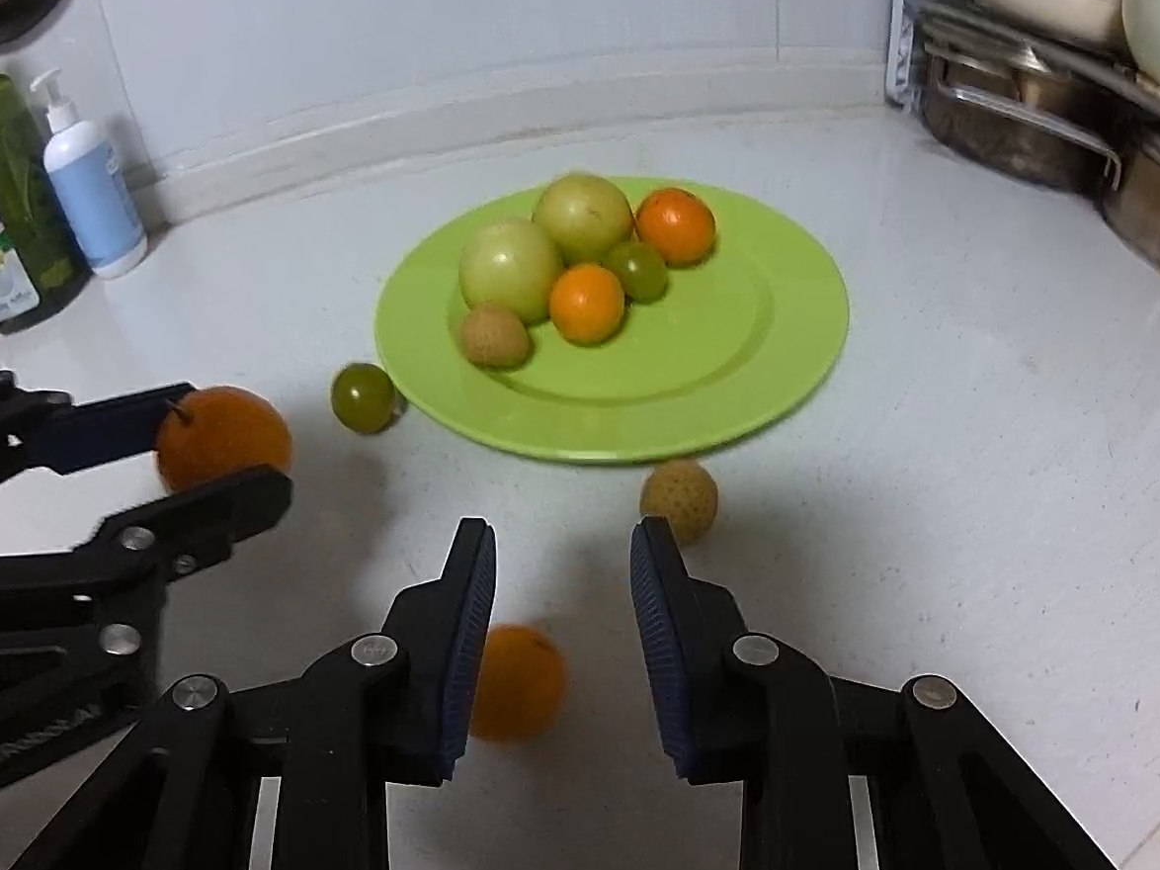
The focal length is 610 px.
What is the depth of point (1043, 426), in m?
0.205
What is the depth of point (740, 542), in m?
0.190
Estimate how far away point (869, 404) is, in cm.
22.8
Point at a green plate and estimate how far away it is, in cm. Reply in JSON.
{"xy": [742, 335], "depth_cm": 25.8}
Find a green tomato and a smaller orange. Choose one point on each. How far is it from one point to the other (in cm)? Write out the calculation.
Green tomato: at (364, 397), depth ≈ 23.1 cm
Smaller orange: at (677, 223), depth ≈ 28.3 cm
Offset across the image ≈ 15.6 cm
Depth offset = 28.3 − 23.1 = 5.2 cm
Straight-line distance = √(offset across the image² + depth offset²) = √(15.6² + 5.2²) = 16.4 cm
